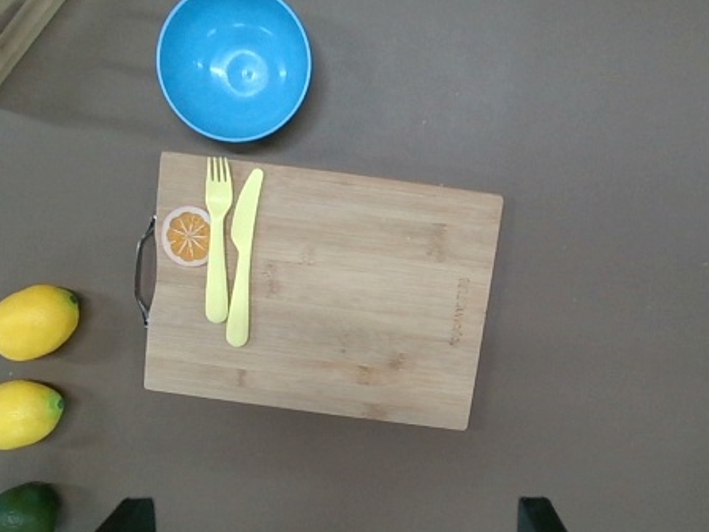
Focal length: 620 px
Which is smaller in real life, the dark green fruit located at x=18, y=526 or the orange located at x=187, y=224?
The orange.
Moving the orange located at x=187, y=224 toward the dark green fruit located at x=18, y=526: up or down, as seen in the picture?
Down.
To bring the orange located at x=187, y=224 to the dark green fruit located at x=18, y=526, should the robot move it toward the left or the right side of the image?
Left.
